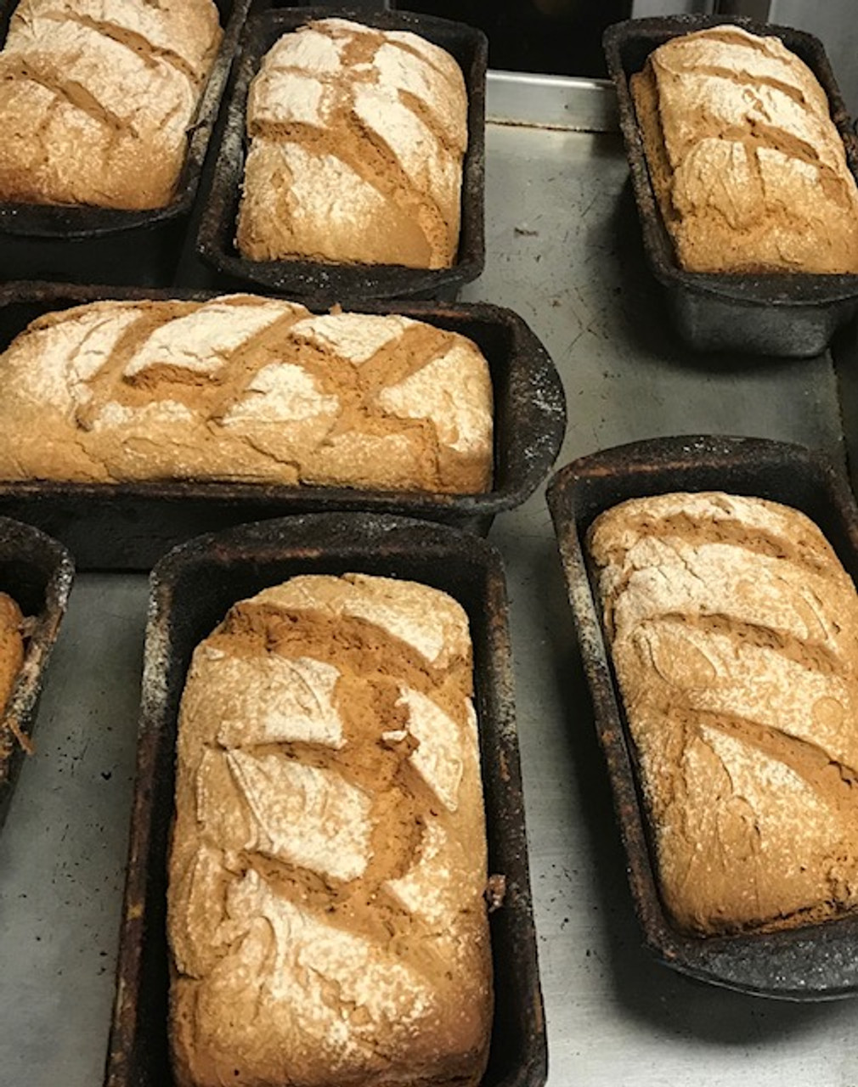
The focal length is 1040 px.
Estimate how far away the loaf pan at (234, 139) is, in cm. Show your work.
Edges: (328, 9), (328, 306)
Actual size ≈ 15.4 cm
Size in the image = 306 - 9 = 297 px
Depth = focal length * actual size / size in the image = 1040 * 15.4 / 297 = 53.9 cm
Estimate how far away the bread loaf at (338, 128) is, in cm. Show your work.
Edges: (349, 20), (349, 265)
Actual size ≈ 12.5 cm
Size in the image = 265 - 20 = 245 px
Depth = focal length * actual size / size in the image = 1040 * 12.5 / 245 = 53.1 cm
